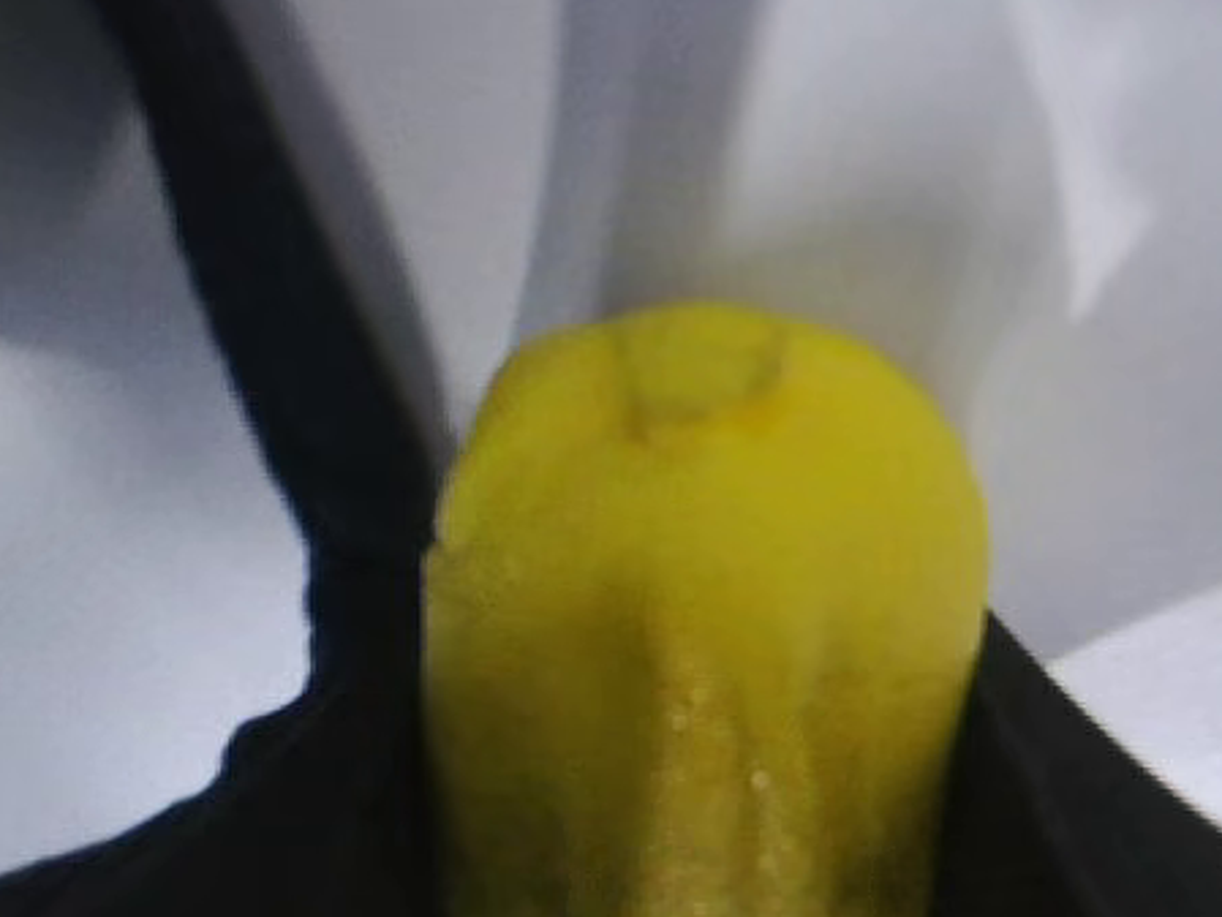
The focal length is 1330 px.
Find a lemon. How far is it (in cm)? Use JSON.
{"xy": [708, 551], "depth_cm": 8.5}
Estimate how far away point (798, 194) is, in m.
0.108
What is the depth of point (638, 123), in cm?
11.1
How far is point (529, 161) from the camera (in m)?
0.117
